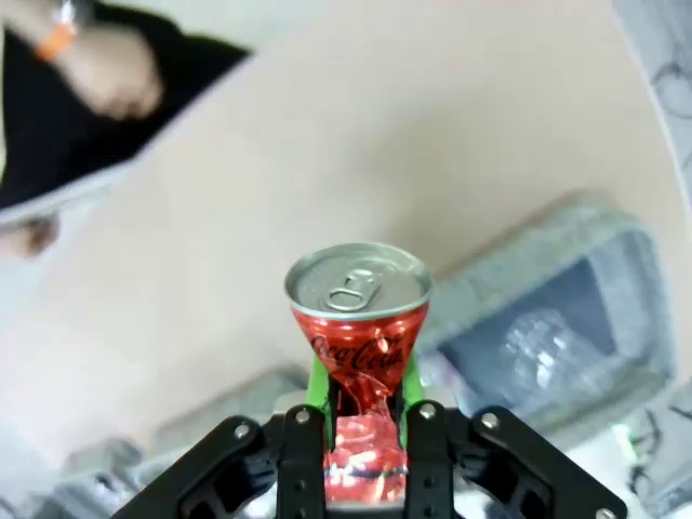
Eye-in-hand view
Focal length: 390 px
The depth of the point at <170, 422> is 49.1 cm.
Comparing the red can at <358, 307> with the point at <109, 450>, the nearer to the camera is the red can at <358, 307>.
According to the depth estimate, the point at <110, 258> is 40.0 cm from the camera.
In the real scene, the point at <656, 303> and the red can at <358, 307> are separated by 33.4 cm, point to point.
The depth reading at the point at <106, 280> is 41.3 cm.
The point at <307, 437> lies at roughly 9.7 cm from the camera.
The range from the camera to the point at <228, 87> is 31.8 cm.
